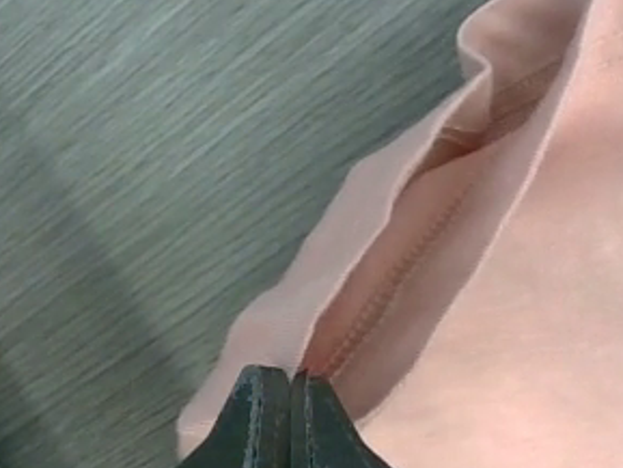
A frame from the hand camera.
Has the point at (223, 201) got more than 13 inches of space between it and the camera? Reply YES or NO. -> NO
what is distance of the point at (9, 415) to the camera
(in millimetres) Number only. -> 266
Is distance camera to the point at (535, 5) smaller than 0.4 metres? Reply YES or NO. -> YES
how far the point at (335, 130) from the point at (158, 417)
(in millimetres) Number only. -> 101
